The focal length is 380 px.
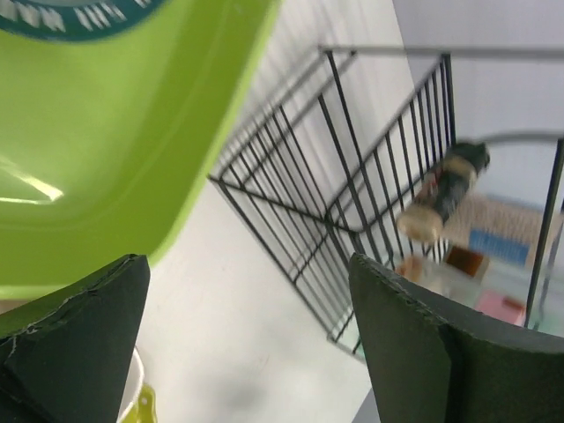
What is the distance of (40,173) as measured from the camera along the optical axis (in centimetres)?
25.4

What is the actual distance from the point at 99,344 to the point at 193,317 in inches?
12.74

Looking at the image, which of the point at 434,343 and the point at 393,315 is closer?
the point at 434,343

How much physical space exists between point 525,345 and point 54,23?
238 mm

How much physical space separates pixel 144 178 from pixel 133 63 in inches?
3.42

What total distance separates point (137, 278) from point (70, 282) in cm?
11.0

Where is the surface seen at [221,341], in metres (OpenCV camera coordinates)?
(-0.074, 0.158, 0.457)

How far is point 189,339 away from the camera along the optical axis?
0.416 meters

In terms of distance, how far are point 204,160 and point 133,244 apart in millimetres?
78

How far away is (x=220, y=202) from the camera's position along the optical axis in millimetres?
388

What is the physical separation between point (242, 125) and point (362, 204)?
0.285 meters

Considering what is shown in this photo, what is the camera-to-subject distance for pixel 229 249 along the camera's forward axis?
0.419m

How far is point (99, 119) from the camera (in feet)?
0.895

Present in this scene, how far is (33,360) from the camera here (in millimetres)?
69

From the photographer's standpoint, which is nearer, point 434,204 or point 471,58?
point 434,204

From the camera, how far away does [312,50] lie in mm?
419

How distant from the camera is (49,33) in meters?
0.192

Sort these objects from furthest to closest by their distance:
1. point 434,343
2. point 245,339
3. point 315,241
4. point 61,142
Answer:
point 315,241, point 245,339, point 61,142, point 434,343

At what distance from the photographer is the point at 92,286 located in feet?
0.328

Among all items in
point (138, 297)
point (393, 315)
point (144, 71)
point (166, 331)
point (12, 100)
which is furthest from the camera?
point (166, 331)

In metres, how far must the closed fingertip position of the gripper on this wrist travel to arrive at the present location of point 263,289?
0.348

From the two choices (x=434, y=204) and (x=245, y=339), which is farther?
(x=245, y=339)

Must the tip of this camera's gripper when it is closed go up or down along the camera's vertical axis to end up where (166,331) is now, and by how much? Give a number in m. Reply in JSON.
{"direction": "down", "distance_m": 0.105}

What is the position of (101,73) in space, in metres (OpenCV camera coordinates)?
(-0.130, -0.099, 0.265)

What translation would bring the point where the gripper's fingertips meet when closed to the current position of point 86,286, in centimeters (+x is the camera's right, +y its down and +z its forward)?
(-4.0, 0.1, -4.9)

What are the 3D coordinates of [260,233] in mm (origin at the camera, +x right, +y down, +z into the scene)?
(-26, 26, 447)

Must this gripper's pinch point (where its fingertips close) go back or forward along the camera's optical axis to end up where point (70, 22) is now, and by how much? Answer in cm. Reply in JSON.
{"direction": "forward", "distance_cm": 4.8}
